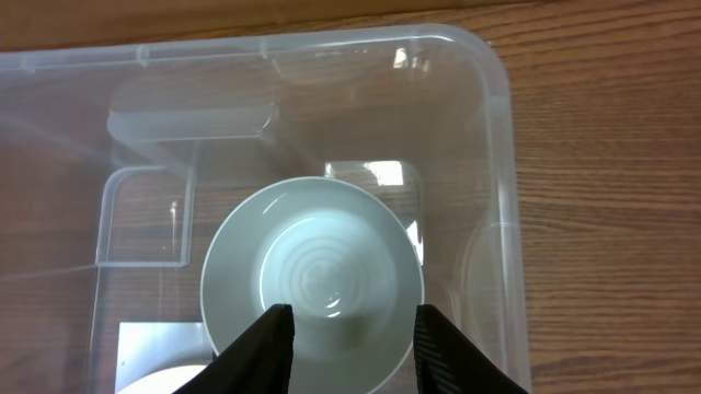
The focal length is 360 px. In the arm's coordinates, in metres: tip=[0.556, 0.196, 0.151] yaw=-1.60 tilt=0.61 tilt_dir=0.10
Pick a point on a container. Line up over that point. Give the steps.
Container: pixel (151, 129)
Where the gripper would land: (366, 287)
Error right in the image: about -0.105 m
Error up in the image: about 0.081 m
Image right, in the arm's axes = (cos(yaw), sin(yaw)) = (cos(-1.60), sin(-1.60)) = (-0.029, -1.000)
Image up, in the arm's axes = (-sin(yaw), cos(yaw)) = (1.000, -0.029)
Move = error right * image right + error up * image up = -0.105 * (-0.029, -1.000) + 0.081 * (1.000, -0.029) = (0.084, 0.103) m
Goal = tip + move = (0.556, 0.196) + (0.084, 0.103) = (0.640, 0.299) m
Distance to move = sqrt(0.084^2 + 0.103^2) = 0.133 m
Lined up to begin with (within 0.02 m)? 0.133 >= 0.02, so no
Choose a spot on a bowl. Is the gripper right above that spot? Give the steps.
Bowl: pixel (312, 251)
Where the gripper would land: (366, 287)
Error right in the image: about -0.033 m
Error up in the image: about 0.022 m
Image right, in the arm's axes = (cos(yaw), sin(yaw)) = (cos(-1.60), sin(-1.60)) = (-0.029, -1.000)
Image up, in the arm's axes = (-sin(yaw), cos(yaw)) = (1.000, -0.029)
Move = error right * image right + error up * image up = -0.033 * (-0.029, -1.000) + 0.022 * (1.000, -0.029) = (0.023, 0.032) m
Goal = tip + move = (0.556, 0.196) + (0.023, 0.032) = (0.579, 0.228) m
Distance to move = sqrt(0.023^2 + 0.032^2) = 0.039 m
Lined up (within 0.02 m)? 0.039 >= 0.02, so no
